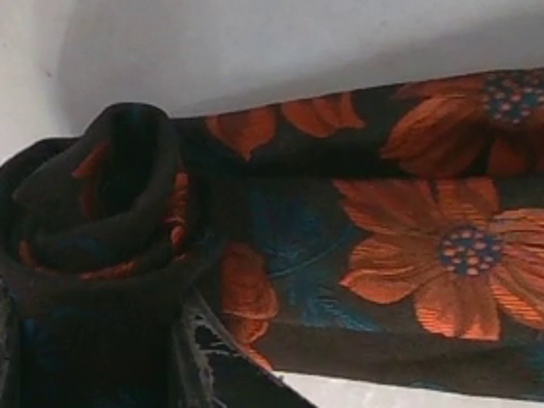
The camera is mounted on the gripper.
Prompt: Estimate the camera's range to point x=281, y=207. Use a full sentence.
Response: Point x=281, y=207 lies at roughly 15.5 cm from the camera.

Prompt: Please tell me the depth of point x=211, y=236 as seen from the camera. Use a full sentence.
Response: The distance between the camera and point x=211, y=236 comes out to 13.2 cm.

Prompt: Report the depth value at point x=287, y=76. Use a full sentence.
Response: The distance from the camera to point x=287, y=76 is 15.5 cm.

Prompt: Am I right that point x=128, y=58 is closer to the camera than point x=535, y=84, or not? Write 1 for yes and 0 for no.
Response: 0

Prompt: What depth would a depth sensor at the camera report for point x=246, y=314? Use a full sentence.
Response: From the viewpoint of this photo, point x=246, y=314 is 16.5 cm away.

